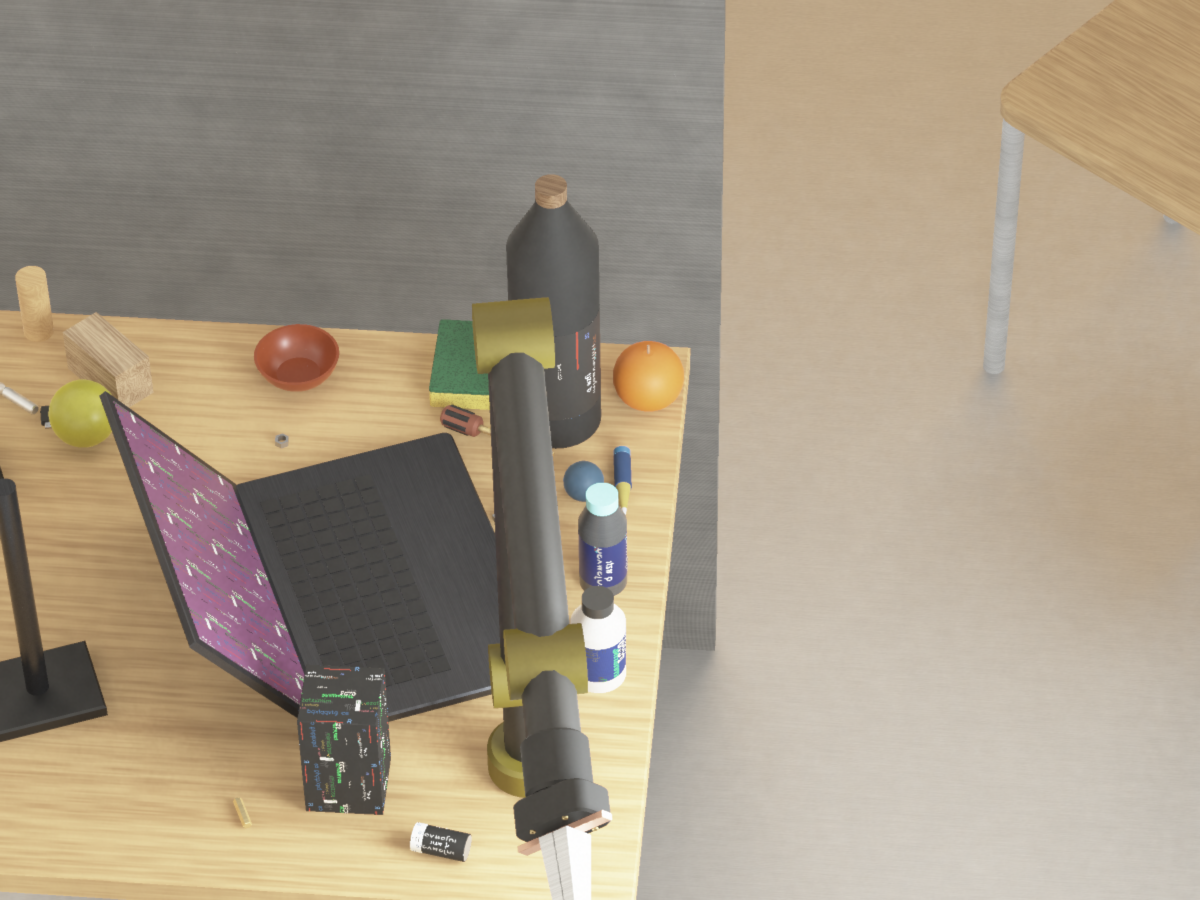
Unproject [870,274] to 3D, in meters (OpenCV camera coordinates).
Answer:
(0.357, -0.232, 5.443)

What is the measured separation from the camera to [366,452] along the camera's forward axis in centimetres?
402.6

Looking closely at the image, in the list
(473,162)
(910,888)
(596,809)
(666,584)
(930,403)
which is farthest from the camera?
(930,403)

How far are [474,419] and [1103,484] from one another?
4.482 ft

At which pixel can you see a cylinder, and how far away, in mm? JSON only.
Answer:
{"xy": [34, 303], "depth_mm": 4114}

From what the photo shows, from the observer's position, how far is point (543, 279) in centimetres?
387.7

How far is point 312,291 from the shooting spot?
15.123ft

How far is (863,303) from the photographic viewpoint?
540.5cm

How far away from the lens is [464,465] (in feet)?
13.171

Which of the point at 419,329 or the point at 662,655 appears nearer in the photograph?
the point at 419,329

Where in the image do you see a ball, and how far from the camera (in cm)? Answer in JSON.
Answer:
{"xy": [581, 479], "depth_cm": 396.6}

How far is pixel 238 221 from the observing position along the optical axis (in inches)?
178.77

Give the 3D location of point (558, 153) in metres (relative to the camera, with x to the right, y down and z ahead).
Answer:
(-0.045, -0.318, 4.426)

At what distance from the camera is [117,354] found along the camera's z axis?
4068 millimetres

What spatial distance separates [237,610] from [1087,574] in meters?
1.596

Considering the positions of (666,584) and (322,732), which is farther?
(666,584)

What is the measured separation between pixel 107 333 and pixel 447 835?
70.8 cm

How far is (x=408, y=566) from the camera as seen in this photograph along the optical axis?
392.2 cm

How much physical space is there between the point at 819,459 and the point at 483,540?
4.357ft
